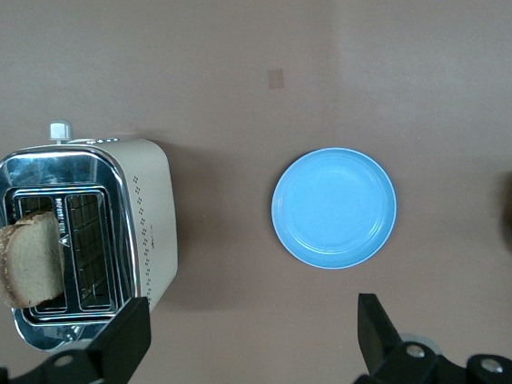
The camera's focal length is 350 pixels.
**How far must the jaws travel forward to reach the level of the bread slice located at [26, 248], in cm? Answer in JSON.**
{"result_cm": 21.0}

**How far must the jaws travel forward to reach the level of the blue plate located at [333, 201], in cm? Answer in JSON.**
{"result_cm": 40.9}

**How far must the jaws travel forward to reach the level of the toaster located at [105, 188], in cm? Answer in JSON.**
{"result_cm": 22.9}

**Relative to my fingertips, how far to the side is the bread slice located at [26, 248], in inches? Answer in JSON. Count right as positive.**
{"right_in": -10.4}

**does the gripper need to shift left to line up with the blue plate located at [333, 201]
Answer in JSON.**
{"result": false}

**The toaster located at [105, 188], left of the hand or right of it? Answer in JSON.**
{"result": "left"}

